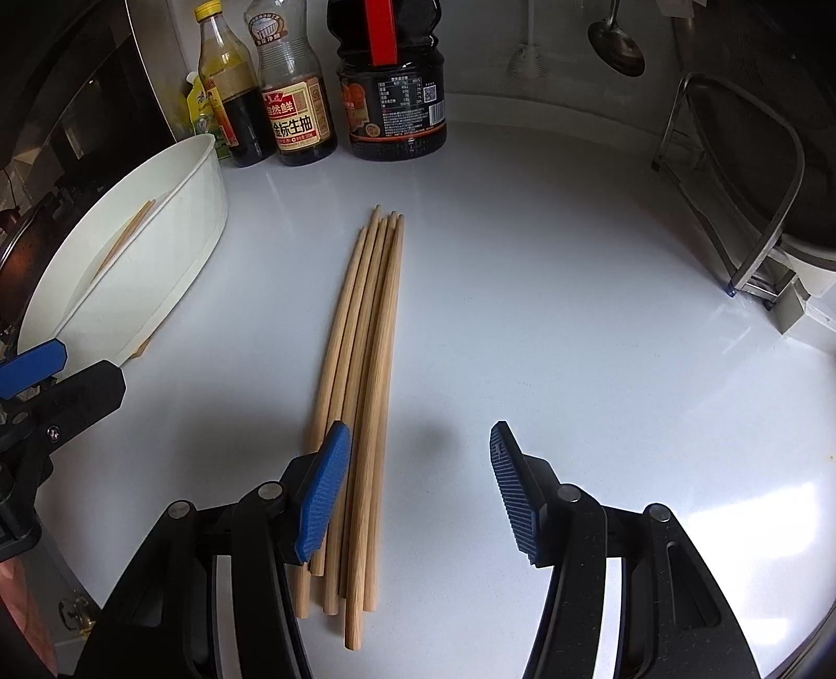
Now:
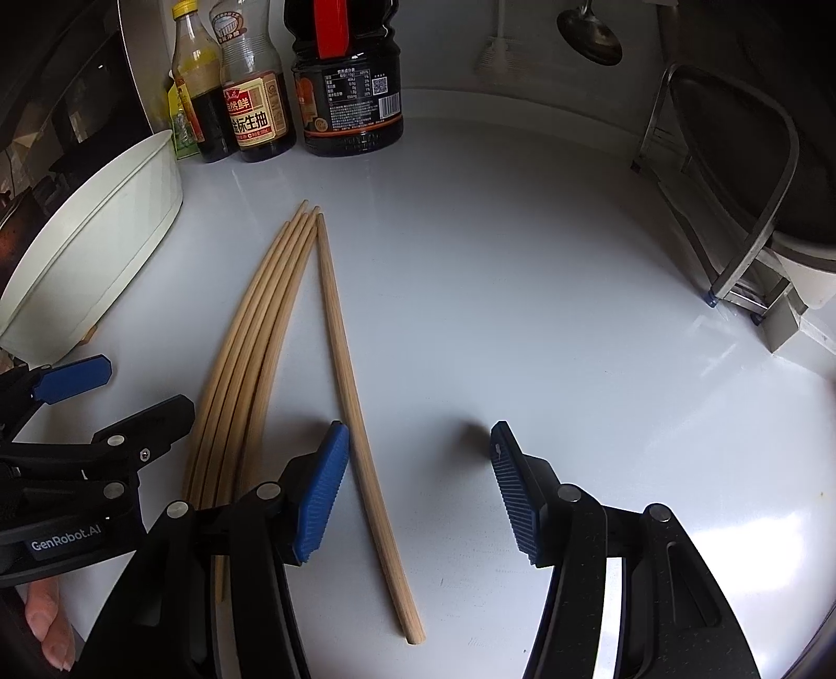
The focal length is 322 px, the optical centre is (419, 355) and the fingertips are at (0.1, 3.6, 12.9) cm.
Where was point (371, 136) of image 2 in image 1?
[419, 141]
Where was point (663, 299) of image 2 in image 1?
[680, 292]
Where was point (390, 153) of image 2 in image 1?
[440, 159]
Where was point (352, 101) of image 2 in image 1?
[404, 108]
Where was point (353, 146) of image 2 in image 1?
[404, 151]
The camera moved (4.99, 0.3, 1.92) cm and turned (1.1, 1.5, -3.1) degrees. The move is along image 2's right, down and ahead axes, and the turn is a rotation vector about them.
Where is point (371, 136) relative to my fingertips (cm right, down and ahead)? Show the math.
Match in image 1: (419, 141)
Lens distortion: too large to triangulate
Depth by eye: about 24.0 cm
Right of the camera: about -4.4 cm
Down from the camera: about -20.0 cm
From the fingertips = (right, down, depth) - fingertips = (-4.4, -20.0, 24.0) - (0.1, 3.6, 12.9) = (-4.5, -23.6, 11.1) cm
Between the fingers? no
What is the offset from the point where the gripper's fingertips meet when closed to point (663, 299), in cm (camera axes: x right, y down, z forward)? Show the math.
Match in image 1: (680, 292)
Lens distortion: too large to triangulate
Depth by eye: about 16.4 cm
Right of the camera: about 16.0 cm
Down from the camera: about -3.7 cm
From the fingertips = (right, down, depth) - fingertips = (16.0, -3.7, 16.4) - (0.1, 3.6, 12.9) = (15.9, -7.3, 3.5) cm
Between the fingers? no
